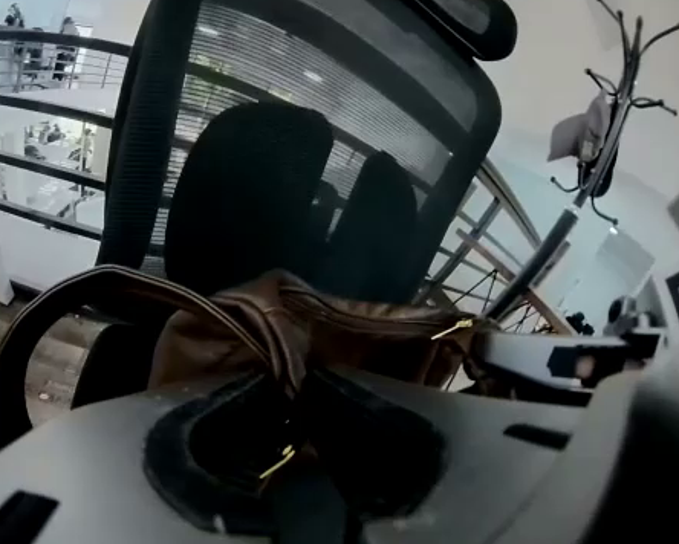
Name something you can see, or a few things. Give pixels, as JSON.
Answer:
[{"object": "looped strap", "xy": [40, 327]}, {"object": "brown leather bag", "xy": [297, 327]}]

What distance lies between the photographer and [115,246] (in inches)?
5.24

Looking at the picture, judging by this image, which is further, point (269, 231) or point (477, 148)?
point (477, 148)

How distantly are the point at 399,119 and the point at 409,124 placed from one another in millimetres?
18

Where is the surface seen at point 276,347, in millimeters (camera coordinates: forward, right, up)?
(96, -26, -33)

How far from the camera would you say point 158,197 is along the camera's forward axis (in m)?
0.144

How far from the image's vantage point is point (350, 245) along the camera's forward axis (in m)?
0.284

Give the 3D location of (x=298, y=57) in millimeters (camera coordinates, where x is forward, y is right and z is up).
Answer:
(161, -28, 201)

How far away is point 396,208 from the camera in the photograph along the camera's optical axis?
30.3 centimetres

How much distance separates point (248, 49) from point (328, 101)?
9.2 cm

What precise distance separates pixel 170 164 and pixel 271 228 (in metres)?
0.111

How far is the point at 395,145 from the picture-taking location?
0.264 m

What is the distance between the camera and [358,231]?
28.1 cm

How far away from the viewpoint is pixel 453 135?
0.314m

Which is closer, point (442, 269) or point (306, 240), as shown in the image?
point (306, 240)

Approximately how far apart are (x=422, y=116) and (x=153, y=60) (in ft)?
1.024

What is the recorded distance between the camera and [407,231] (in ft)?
1.086

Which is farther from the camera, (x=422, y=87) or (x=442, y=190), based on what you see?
(x=442, y=190)
